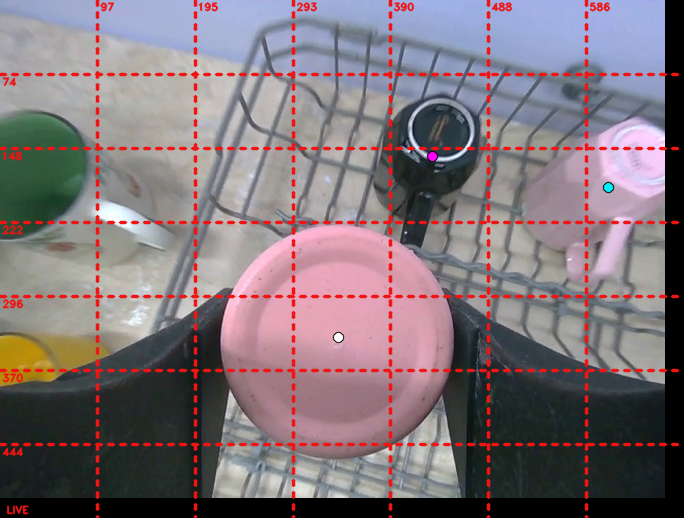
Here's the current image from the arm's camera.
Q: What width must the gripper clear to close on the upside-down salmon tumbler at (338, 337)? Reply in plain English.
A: It measures about 6.1 centimeters.
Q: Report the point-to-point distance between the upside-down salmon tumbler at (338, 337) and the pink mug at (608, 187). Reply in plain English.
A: I get 27.5 centimeters.
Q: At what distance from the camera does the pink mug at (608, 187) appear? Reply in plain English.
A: Its depth is about 29.0 centimeters.
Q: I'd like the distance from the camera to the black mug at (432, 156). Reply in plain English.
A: About 28.5 centimeters from the camera.
